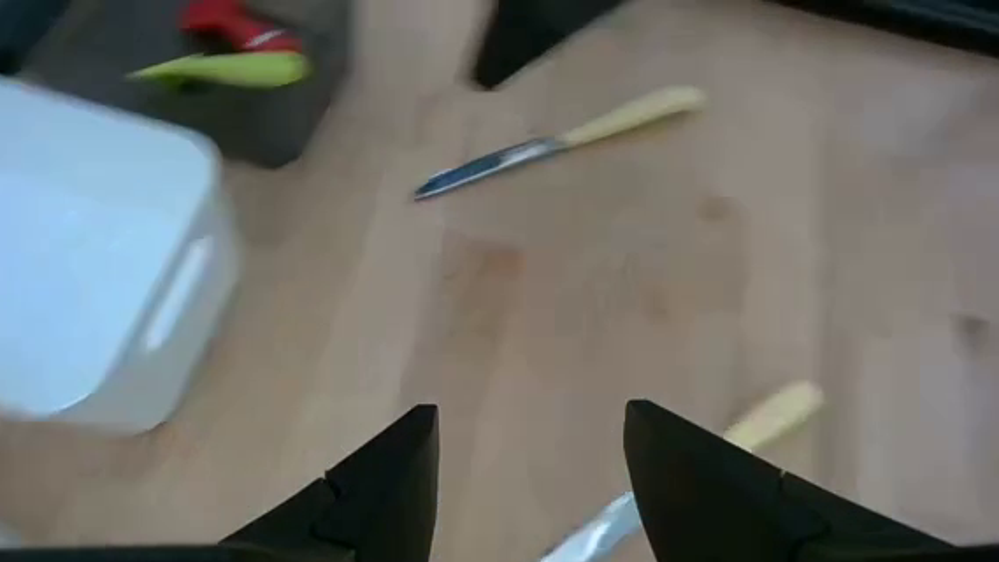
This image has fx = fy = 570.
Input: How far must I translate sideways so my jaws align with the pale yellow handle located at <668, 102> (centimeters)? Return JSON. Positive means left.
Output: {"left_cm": -12.3}
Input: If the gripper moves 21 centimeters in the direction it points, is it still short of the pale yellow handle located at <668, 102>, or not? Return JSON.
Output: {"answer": true}
